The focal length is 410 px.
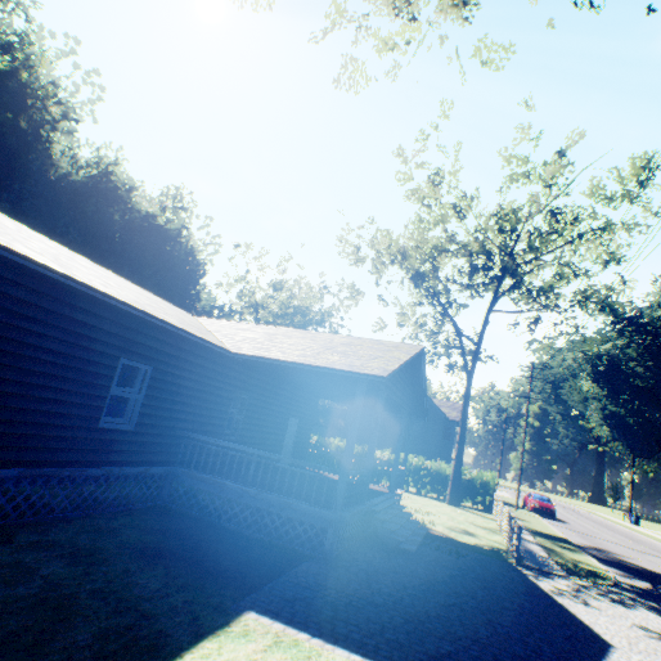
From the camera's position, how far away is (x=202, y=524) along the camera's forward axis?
10360 millimetres

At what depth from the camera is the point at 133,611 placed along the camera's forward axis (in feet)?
18.2

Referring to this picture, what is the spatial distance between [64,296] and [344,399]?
42.0 feet

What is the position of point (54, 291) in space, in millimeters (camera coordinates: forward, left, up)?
(7822, 5259, 727)

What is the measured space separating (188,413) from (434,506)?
1810cm

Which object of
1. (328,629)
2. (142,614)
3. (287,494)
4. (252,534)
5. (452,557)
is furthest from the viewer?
(452,557)

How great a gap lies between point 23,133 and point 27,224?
10.3 meters

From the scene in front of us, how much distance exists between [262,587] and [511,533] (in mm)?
11820

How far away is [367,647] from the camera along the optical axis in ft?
19.6

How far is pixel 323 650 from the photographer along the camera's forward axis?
5.64 metres

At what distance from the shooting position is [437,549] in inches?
517

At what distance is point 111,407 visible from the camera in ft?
41.8

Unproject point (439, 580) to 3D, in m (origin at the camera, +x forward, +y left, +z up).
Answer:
(9.97, -2.66, -6.17)

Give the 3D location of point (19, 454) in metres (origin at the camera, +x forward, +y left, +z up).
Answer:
(7.52, 5.75, -2.31)

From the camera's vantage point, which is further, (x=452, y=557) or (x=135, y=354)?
(x=452, y=557)

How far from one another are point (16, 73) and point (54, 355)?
33.1m

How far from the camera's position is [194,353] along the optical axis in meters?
11.8

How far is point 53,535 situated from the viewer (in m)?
7.54

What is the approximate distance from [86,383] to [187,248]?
40.7 m

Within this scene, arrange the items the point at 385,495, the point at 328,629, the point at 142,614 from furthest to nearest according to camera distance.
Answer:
the point at 385,495
the point at 328,629
the point at 142,614

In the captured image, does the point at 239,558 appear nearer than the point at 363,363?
Yes

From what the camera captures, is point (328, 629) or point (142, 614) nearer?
point (142, 614)

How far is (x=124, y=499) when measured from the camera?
36.1 feet
